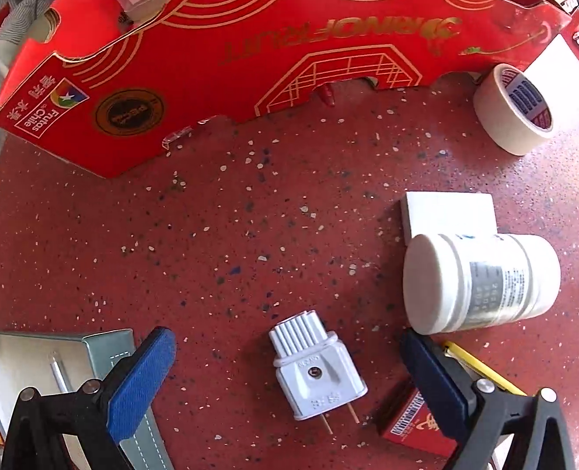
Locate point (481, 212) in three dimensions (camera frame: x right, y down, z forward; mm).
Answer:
(93, -12, 106)

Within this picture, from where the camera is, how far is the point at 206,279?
122 millimetres

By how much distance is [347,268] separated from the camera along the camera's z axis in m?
0.12

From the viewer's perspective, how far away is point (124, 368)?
0.07 m

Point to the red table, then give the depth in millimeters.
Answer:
(251, 238), 123 millimeters

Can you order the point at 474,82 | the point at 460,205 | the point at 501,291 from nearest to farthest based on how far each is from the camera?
the point at 501,291 → the point at 460,205 → the point at 474,82

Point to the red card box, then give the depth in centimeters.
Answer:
(417, 426), 9.2 centimeters

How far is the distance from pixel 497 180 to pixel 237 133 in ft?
0.49

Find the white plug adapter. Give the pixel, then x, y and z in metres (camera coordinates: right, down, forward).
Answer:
[317, 378], at (0.011, 0.054, 0.091)

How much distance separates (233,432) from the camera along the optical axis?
10.8 cm

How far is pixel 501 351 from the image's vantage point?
10.3cm

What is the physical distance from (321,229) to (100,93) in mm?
111

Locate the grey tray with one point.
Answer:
(111, 343)

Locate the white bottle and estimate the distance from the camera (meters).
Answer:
(483, 289), 0.074 meters

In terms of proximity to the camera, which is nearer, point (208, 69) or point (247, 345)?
point (208, 69)

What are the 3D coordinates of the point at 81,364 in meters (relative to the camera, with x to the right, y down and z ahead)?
(-0.128, 0.077, 0.113)

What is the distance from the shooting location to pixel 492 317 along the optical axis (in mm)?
74

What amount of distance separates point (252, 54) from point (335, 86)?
6.3 cm

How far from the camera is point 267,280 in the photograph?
11.9cm

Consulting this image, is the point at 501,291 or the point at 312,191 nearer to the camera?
the point at 501,291

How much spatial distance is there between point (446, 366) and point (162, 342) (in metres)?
0.11

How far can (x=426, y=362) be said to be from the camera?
8.1 cm
